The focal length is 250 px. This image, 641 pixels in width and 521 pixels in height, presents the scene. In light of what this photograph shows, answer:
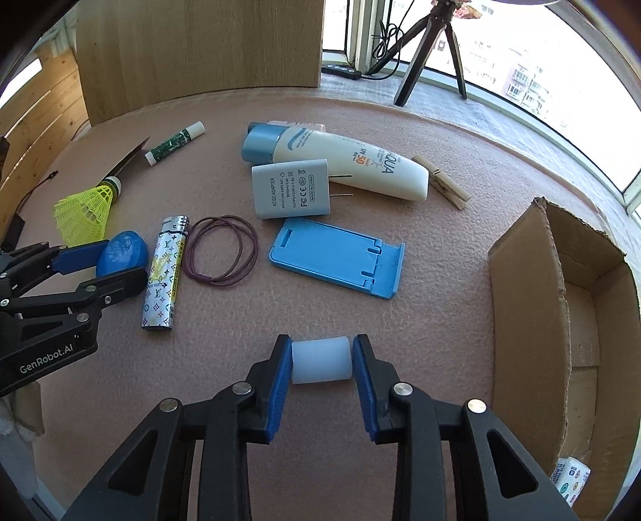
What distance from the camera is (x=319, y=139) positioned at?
16.2 centimetres

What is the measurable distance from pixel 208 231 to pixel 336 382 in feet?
0.425

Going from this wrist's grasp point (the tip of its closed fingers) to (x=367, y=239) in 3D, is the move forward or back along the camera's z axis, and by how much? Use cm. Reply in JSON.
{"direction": "forward", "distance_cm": 2.3}

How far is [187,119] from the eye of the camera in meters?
0.240

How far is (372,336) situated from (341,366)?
27 millimetres

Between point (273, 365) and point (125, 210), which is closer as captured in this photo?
point (273, 365)

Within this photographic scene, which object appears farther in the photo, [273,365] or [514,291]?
[514,291]

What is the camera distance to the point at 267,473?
0.318ft

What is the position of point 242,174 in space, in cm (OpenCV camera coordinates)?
(-6.6, -8.5, 18.4)

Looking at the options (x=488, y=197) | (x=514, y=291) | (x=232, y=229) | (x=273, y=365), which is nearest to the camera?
(x=273, y=365)

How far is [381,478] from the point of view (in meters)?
0.096

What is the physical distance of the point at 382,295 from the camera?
139 mm

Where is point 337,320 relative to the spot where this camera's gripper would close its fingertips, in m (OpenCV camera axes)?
(0.007, -0.013, 0.005)

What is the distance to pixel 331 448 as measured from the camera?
0.105 meters

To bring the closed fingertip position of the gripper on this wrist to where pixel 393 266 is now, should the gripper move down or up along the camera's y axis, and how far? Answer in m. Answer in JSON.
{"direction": "up", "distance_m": 0.044}

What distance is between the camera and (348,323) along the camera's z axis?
0.134m

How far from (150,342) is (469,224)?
24.3 centimetres

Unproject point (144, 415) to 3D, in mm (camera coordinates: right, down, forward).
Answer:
(-108, 84, 104)

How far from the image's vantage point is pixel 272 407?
0.071m

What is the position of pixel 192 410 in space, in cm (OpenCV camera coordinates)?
(-4.5, 4.6, 6.8)

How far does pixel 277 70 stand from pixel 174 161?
0.663ft

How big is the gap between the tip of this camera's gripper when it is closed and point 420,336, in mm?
56

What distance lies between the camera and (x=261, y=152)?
0.167 metres

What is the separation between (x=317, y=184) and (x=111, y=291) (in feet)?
0.467

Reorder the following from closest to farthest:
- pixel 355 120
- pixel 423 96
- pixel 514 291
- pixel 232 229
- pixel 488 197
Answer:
pixel 514 291 < pixel 232 229 < pixel 488 197 < pixel 355 120 < pixel 423 96

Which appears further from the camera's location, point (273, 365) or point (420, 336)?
point (420, 336)

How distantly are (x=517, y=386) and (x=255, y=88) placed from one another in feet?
1.413
